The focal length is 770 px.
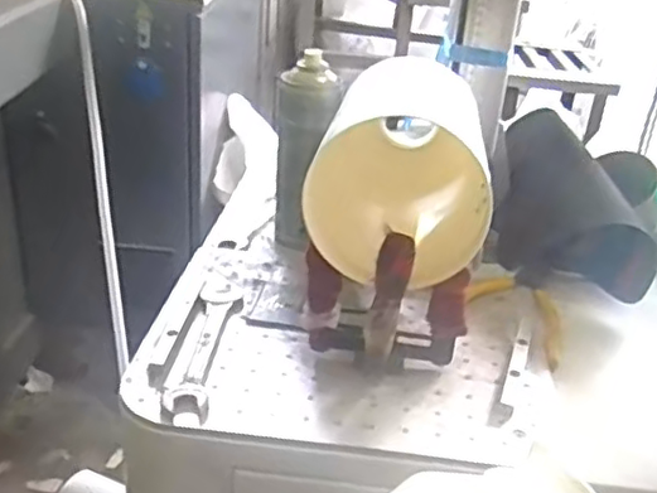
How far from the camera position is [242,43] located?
1778mm

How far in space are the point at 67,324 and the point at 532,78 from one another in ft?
4.491

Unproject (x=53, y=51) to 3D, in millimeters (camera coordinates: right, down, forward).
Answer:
(-436, -311, 1253)

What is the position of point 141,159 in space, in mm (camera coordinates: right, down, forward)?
(-332, -155, 1396)

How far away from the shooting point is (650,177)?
0.822m

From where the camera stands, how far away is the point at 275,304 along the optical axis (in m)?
0.720

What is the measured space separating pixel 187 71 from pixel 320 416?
0.935 metres

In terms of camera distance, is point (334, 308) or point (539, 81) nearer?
point (334, 308)

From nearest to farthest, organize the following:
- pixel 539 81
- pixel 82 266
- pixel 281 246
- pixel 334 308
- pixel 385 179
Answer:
pixel 334 308, pixel 385 179, pixel 281 246, pixel 82 266, pixel 539 81

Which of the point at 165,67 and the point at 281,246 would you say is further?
the point at 165,67

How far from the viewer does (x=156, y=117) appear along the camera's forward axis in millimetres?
1384

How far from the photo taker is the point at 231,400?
1.945ft

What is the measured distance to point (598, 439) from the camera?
1.935 feet

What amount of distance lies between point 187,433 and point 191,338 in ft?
0.348

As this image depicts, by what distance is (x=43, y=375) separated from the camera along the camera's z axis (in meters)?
1.772

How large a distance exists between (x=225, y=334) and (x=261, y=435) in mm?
126

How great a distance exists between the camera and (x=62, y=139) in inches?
57.59

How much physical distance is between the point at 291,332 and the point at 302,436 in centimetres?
12.8

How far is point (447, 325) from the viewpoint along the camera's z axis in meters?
0.619

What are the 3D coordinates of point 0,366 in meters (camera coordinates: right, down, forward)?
(-0.655, 0.240, 1.586)

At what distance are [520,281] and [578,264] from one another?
2.86 inches

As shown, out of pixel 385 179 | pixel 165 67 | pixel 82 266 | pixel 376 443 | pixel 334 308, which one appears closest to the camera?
pixel 376 443

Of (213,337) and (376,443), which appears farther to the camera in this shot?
(213,337)
